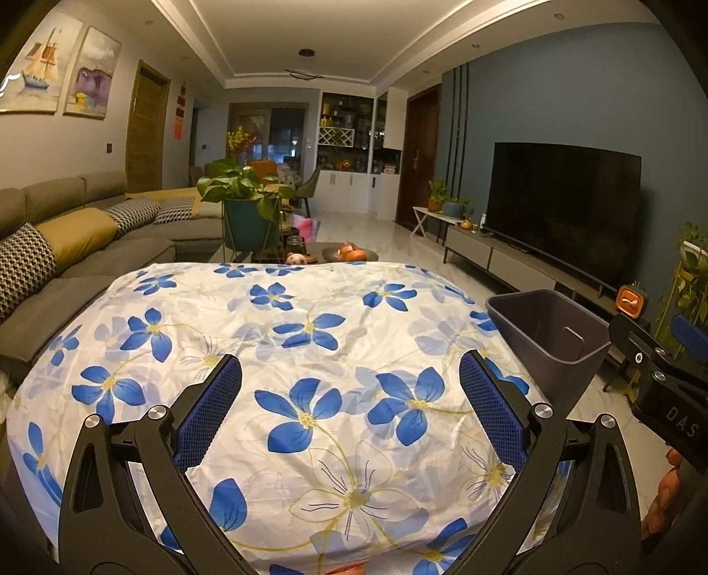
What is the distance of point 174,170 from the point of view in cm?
305.3

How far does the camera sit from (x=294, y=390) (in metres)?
0.240

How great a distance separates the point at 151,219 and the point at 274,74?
3682mm

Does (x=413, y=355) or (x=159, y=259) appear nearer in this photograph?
(x=413, y=355)

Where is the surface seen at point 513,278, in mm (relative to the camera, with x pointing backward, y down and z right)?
(-1654, -27, 1136)

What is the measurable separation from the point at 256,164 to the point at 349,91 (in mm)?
2733

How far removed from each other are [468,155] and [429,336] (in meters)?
2.991

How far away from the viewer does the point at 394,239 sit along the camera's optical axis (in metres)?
3.332

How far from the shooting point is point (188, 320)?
0.988 ft

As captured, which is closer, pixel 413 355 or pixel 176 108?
pixel 413 355

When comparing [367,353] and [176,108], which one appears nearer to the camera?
[367,353]

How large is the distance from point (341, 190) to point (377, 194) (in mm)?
700

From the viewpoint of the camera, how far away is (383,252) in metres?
2.768

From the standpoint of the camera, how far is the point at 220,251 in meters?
1.134

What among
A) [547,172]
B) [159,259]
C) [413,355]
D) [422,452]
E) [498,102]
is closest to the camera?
[422,452]

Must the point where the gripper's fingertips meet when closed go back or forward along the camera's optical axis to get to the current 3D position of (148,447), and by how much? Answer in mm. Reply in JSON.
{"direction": "back", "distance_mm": 84}

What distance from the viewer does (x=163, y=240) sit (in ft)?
4.367

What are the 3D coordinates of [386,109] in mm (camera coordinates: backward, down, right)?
(-3948, -2987, 589)

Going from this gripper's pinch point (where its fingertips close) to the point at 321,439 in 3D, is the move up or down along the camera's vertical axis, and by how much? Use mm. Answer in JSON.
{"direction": "down", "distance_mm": 99}

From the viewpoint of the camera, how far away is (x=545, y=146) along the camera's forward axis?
1.434 meters

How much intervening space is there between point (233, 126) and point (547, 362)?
5441 millimetres

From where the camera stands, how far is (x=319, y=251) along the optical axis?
3.745 feet

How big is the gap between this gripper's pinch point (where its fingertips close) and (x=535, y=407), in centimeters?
8.8

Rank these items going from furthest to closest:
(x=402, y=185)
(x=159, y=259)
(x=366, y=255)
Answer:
(x=402, y=185), (x=159, y=259), (x=366, y=255)

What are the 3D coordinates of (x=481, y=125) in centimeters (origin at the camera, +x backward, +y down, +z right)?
(-228.0, -166.9, 138.0)

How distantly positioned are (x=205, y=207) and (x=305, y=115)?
3493 millimetres

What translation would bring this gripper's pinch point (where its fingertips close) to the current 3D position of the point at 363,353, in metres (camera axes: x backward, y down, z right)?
(-0.163, 0.044, 0.013)
